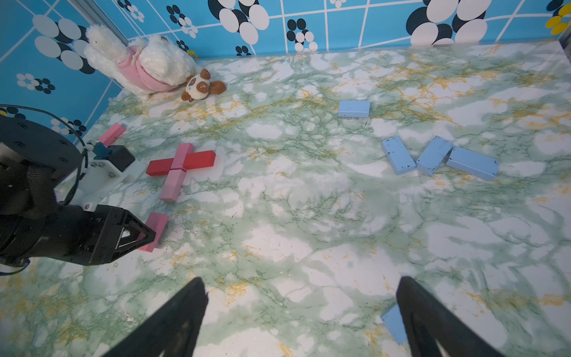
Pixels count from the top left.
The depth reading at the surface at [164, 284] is 31.7 centimeters.
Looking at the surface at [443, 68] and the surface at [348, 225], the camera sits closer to the surface at [348, 225].
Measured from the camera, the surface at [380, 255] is 27.9 centimeters away.
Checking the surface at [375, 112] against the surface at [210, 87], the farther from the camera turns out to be the surface at [210, 87].
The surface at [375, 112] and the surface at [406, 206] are 18.5 centimeters apart.
